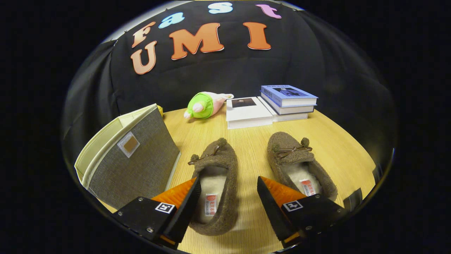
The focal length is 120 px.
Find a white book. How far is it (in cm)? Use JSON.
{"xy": [248, 113], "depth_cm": 41.2}
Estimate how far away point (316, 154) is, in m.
0.22
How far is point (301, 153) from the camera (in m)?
0.15
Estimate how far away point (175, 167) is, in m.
0.26
